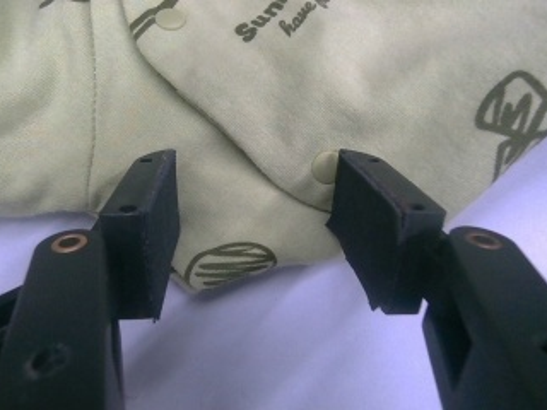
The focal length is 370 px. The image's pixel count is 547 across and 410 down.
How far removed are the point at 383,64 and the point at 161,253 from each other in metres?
0.08

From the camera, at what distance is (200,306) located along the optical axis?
0.335 feet

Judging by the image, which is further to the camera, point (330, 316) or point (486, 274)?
point (330, 316)

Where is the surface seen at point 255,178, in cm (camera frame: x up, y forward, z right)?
(0.7, 10.4, -0.5)

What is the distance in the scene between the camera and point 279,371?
103mm

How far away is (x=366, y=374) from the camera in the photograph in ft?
0.36

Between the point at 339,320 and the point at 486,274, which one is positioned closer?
the point at 486,274

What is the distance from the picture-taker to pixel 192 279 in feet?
0.33

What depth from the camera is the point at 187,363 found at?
98 mm

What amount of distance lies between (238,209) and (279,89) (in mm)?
36

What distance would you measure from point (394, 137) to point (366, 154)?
0.01 m

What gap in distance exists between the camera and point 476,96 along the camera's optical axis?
109 millimetres

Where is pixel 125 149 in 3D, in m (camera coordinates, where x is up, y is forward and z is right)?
(0.016, 0.100, -0.041)

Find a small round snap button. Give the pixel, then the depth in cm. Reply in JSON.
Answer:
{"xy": [323, 168], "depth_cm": 10.6}

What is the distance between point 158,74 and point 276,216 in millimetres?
53

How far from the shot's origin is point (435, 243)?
0.08m

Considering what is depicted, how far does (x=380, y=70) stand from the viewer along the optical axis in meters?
0.11
